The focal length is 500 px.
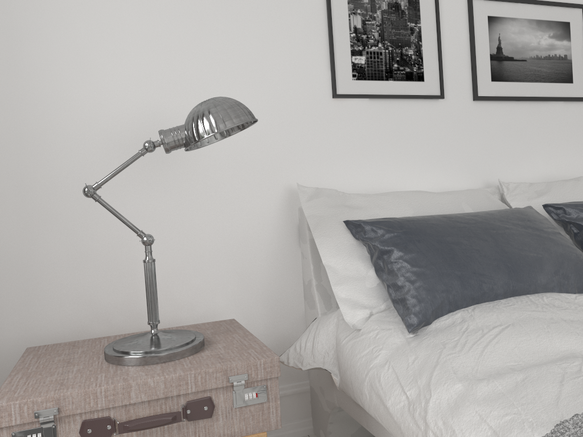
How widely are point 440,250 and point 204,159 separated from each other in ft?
3.05

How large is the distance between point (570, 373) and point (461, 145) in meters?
1.43

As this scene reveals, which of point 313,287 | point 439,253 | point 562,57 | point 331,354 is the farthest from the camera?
point 562,57

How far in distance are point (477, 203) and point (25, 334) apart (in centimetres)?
174

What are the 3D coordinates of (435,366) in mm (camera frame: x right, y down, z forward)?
(356, 364, 1245)

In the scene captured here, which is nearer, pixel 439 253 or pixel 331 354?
pixel 439 253

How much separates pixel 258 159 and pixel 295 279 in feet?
1.65

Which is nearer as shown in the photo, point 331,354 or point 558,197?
point 331,354

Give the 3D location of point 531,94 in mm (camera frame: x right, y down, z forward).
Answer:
(1160, -601, 2440)

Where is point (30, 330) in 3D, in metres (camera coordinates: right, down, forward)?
(-0.89, 0.38, 1.73)

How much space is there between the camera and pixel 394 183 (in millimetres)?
2199

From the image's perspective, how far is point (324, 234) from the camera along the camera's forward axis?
5.85ft

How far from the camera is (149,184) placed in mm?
1858

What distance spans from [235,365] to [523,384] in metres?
0.65

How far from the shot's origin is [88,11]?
1.79m

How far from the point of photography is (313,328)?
5.99 feet

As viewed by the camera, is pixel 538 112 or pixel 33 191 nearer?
pixel 33 191

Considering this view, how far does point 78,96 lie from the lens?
5.83 ft

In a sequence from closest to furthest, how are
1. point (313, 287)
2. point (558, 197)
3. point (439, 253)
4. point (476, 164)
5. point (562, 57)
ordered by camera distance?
point (439, 253) < point (313, 287) < point (558, 197) < point (476, 164) < point (562, 57)

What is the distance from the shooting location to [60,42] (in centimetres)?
176

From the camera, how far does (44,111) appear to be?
1742mm

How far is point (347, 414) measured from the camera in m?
1.91

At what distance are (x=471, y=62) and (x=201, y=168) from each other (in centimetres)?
135
